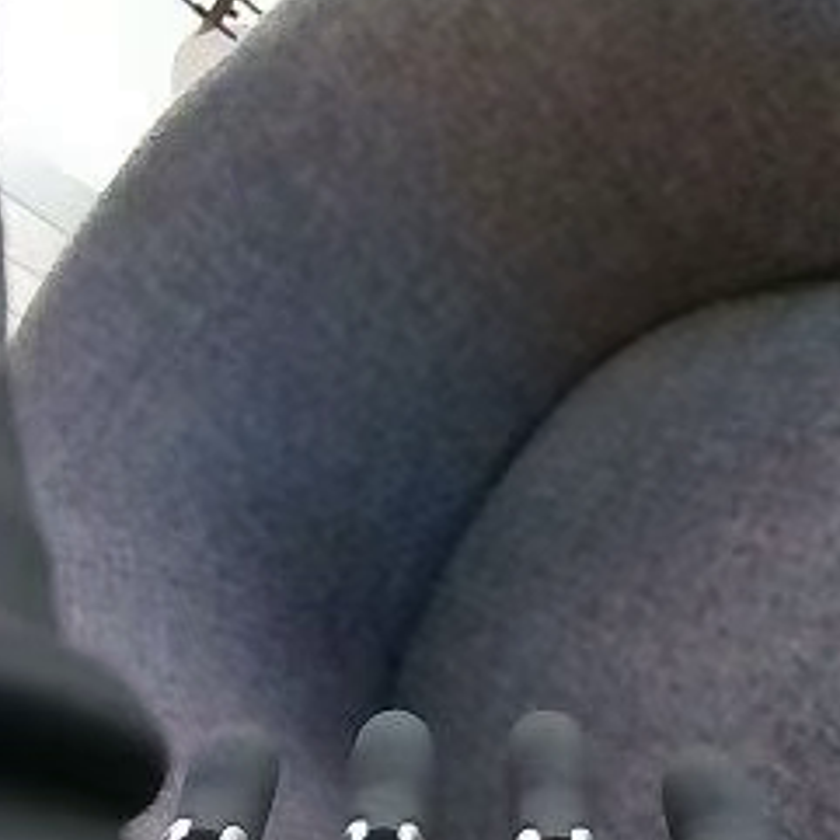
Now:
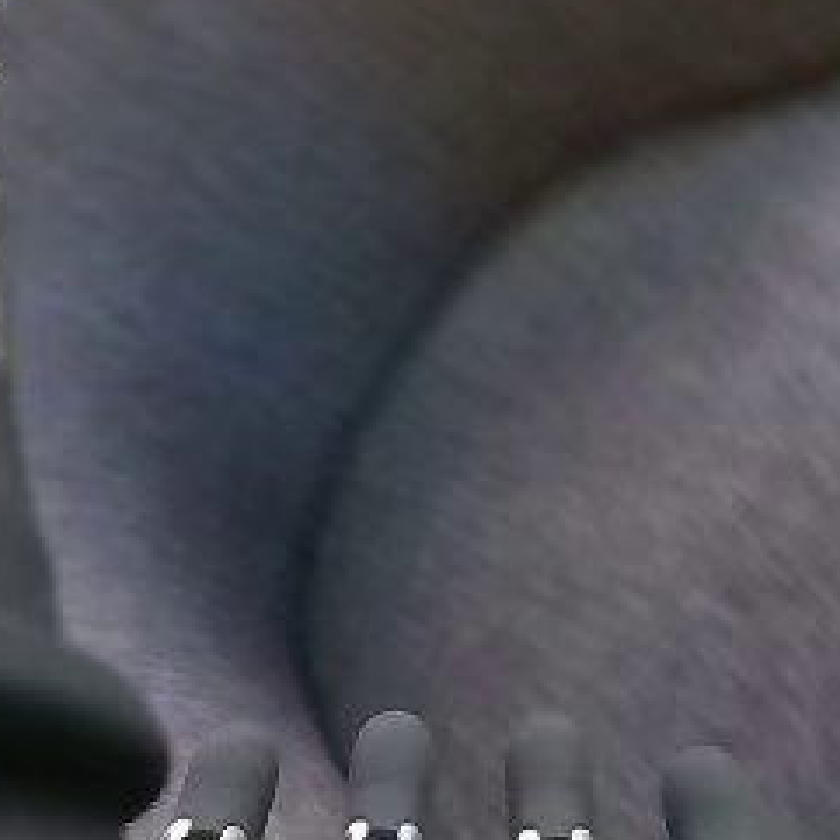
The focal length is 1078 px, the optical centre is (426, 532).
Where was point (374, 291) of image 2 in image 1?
[468, 422]
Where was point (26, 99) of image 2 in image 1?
[170, 247]
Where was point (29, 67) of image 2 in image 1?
[172, 218]
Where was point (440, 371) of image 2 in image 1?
[526, 500]
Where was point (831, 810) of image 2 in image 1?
out of view
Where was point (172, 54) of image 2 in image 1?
[295, 216]
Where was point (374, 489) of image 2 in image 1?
[461, 609]
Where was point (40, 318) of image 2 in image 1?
[167, 446]
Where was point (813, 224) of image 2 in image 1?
out of view
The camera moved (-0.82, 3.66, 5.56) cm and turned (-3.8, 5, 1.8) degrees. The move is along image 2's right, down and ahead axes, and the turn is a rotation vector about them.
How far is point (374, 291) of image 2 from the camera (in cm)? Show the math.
Match in image 1: (468, 422)
Lens distortion: small
Corrected for the turn = (468, 422) rotated by (3.8, -5, -1.8) degrees = (369, 349)
Disparity in y = 349 - 291 = 58 px
Pixels from centre = 349 - 532 = -183 px
Depth = (focal length · move down - pixels from centre · move ahead) / disparity = (1078 · 3.66 - (-183) · 5.56) / 58 = (3945.48 - (-1017.48)) / 58 = 4962.96 / 58 = 85.6 cm
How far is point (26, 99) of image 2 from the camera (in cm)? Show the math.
Match in image 1: (170, 247)
Lens distortion: too large to triangulate
Depth ≈ 79.3 cm
